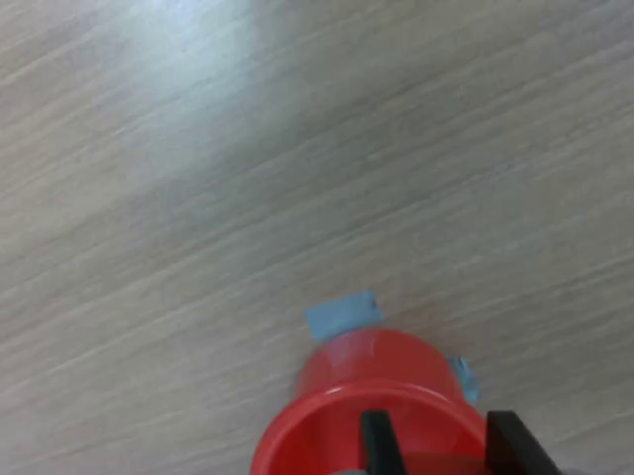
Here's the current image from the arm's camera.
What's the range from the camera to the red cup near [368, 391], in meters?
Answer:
0.206 meters
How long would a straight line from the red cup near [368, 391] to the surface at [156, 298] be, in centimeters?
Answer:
12.5 centimeters
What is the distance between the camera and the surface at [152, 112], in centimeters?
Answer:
26.6 centimeters
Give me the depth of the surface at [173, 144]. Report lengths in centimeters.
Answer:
26.9 centimeters
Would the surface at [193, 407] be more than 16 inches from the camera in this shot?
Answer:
no
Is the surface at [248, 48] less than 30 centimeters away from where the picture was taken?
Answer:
yes
